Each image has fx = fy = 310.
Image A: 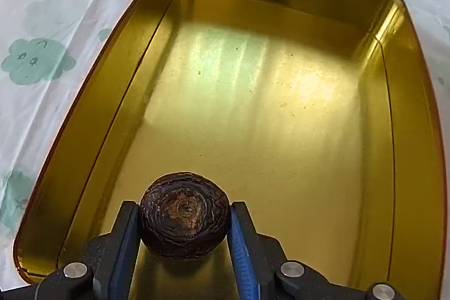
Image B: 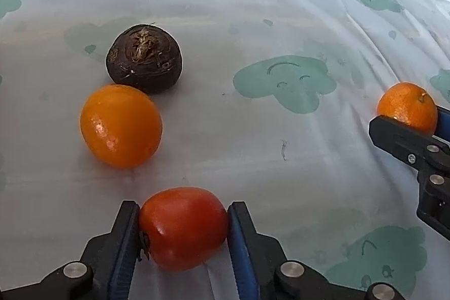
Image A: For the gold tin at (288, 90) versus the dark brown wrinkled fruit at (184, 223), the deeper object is the gold tin.
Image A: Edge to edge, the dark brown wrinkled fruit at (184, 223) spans 0.033 meters.
